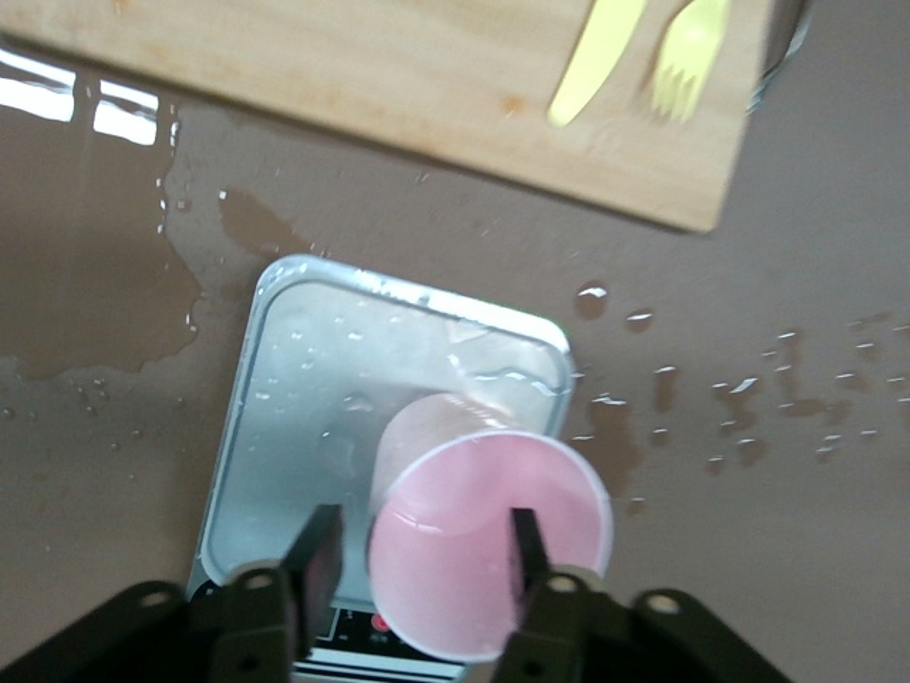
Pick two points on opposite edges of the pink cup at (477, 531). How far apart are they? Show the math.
Real size ≈ 7.8 cm
Edge pixels: (369, 513), (609, 554)
Apparent size = √((609 − 369)² + (554 − 513)²) = 243 px
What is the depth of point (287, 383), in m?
0.23
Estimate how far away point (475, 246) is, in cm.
27.1
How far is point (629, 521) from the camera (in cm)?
31.5
